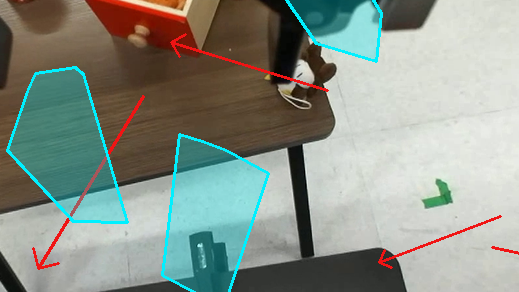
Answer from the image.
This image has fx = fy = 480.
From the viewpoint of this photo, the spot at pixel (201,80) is 54cm away.
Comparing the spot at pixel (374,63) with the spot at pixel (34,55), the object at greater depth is the spot at pixel (374,63).
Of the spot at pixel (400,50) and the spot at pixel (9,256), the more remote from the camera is the spot at pixel (400,50).
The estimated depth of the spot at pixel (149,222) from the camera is 118cm.
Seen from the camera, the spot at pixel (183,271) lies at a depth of 115cm.
